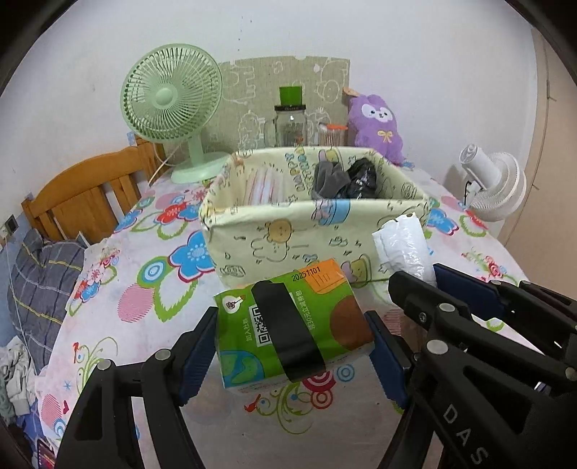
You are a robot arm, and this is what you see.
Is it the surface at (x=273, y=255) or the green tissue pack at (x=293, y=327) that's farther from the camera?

surface at (x=273, y=255)

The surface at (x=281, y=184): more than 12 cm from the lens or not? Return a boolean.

true

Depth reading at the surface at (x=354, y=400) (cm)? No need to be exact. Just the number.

14

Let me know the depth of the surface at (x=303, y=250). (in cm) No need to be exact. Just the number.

18

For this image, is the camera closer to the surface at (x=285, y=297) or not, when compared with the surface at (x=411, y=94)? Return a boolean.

true

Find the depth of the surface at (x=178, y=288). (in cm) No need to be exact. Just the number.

23

